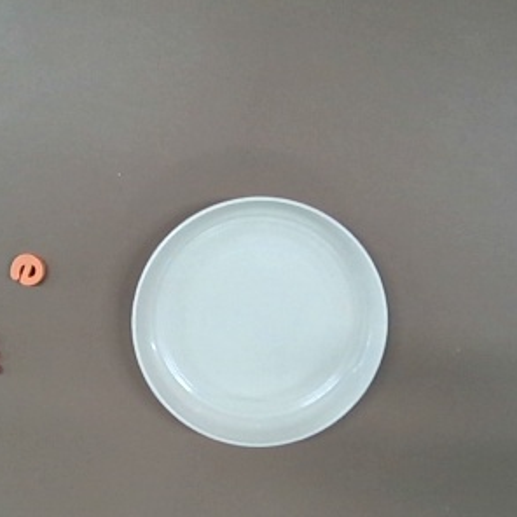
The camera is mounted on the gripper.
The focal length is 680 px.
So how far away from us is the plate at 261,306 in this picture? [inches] 21.4
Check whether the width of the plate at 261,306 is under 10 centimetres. No.
